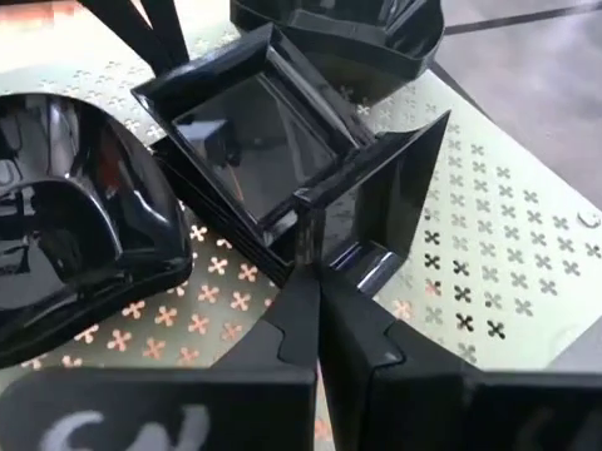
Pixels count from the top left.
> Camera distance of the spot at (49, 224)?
Roughly 132mm.
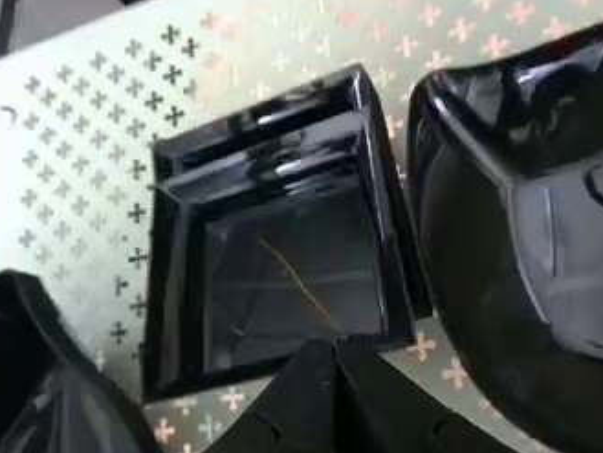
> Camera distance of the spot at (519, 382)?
Roughly 128mm.
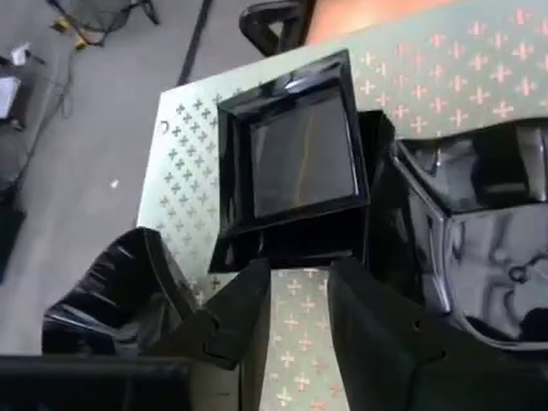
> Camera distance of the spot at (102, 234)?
Roughly 2011mm.
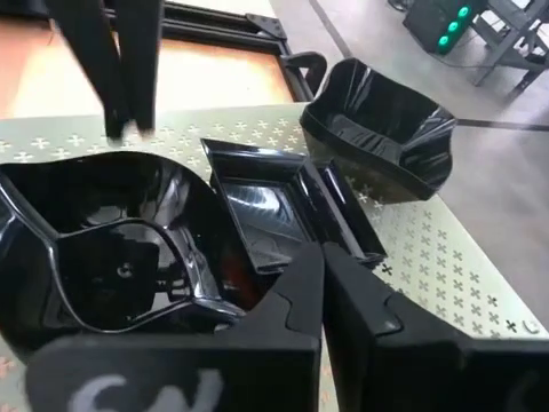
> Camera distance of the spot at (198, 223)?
Roughly 167mm.
